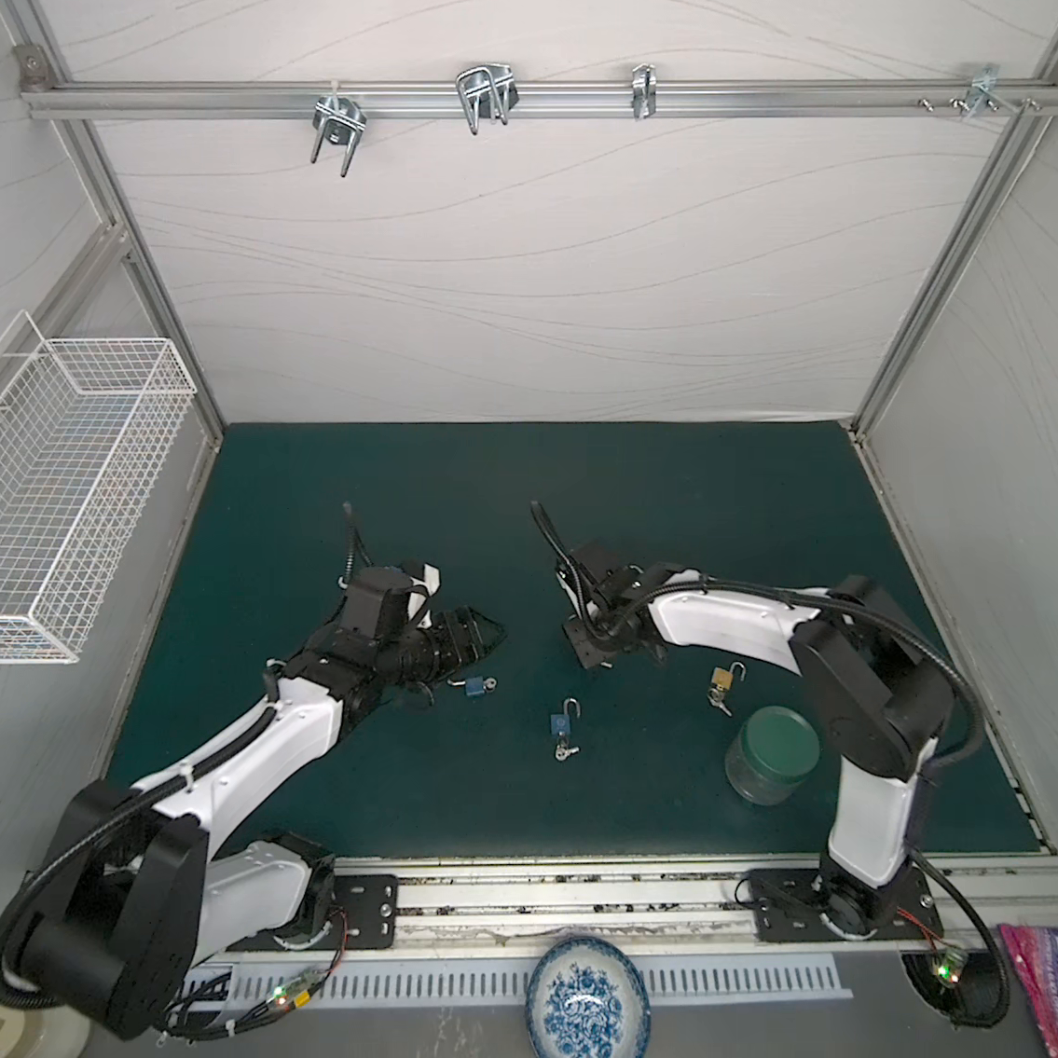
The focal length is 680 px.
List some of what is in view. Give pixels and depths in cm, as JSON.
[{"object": "white wire basket", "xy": [2, 534], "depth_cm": 69.4}, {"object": "metal bolt clamp", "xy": [986, 82], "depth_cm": 78.3}, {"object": "blue padlock with keys", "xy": [560, 724], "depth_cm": 88.3}, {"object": "aluminium crossbar rail", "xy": [40, 97], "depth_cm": 78.3}, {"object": "green lidded jar", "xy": [776, 746], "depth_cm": 76.9}, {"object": "brass padlock with keys", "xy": [722, 679], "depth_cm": 92.6}]
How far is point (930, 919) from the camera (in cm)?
74.7
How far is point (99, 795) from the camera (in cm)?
43.8
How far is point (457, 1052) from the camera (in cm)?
67.6
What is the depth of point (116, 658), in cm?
95.6
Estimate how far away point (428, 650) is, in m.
0.749
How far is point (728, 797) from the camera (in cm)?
83.8
